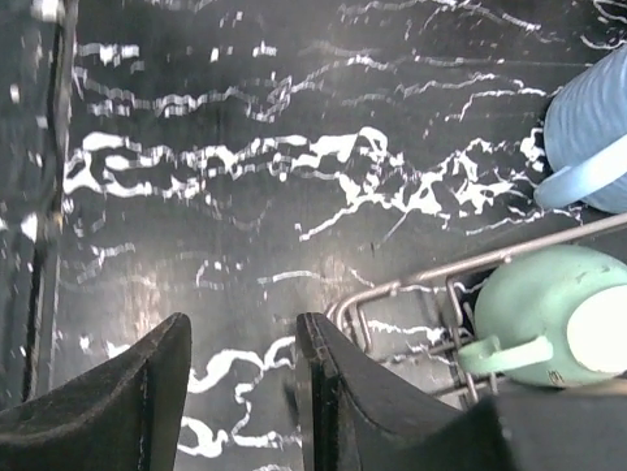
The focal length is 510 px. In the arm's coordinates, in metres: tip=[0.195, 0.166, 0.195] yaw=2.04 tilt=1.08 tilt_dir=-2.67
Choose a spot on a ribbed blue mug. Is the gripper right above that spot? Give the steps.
Ribbed blue mug: at (615, 129)
Spot straight below the gripper: (252, 347)
Error right in the image ~ 0.203 m
Error up in the image ~ 0.117 m
Image right, in the arm's axes = (cos(yaw), sin(yaw)) = (cos(2.04), sin(2.04)) = (-0.452, 0.892)
Image up, in the arm's axes = (-sin(yaw), cos(yaw)) = (-0.892, -0.452)
Move = error right * image right + error up * image up = 0.203 * (-0.452, 0.892) + 0.117 * (-0.892, -0.452) = (-0.196, 0.128) m
Target = tip + move = (0.195, 0.166) + (-0.196, 0.128) = (-0.001, 0.294) m
Distance to move = sqrt((-0.196)**2 + 0.128**2) = 0.234 m
Lined up (within 0.02 m)? 0.234 >= 0.02, so no
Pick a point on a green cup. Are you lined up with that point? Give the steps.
Green cup: at (566, 318)
Spot straight below the gripper: (252, 347)
Error right in the image ~ 0.158 m
Error up in the image ~ 0.011 m
Image right, in the arm's axes = (cos(yaw), sin(yaw)) = (cos(2.04), sin(2.04)) = (-0.452, 0.892)
Image up, in the arm's axes = (-sin(yaw), cos(yaw)) = (-0.892, -0.452)
Move = error right * image right + error up * image up = 0.158 * (-0.452, 0.892) + 0.011 * (-0.892, -0.452) = (-0.081, 0.136) m
Target = tip + move = (0.195, 0.166) + (-0.081, 0.136) = (0.114, 0.302) m
Distance to move = sqrt((-0.081)**2 + 0.136**2) = 0.158 m
Lined up (within 0.02 m)? 0.158 >= 0.02, so no
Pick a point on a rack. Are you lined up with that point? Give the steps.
Rack: at (346, 312)
Spot straight below the gripper: (252, 347)
Error right in the image ~ 0.060 m
Error up in the image ~ 0.021 m
Image right, in the arm's axes = (cos(yaw), sin(yaw)) = (cos(2.04), sin(2.04)) = (-0.452, 0.892)
Image up, in the arm's axes = (-sin(yaw), cos(yaw)) = (-0.892, -0.452)
Move = error right * image right + error up * image up = 0.060 * (-0.452, 0.892) + 0.021 * (-0.892, -0.452) = (-0.046, 0.044) m
Target = tip + move = (0.195, 0.166) + (-0.046, 0.044) = (0.149, 0.210) m
Distance to move = sqrt((-0.046)**2 + 0.044**2) = 0.064 m
Lined up (within 0.02 m)? 0.064 >= 0.02, so no
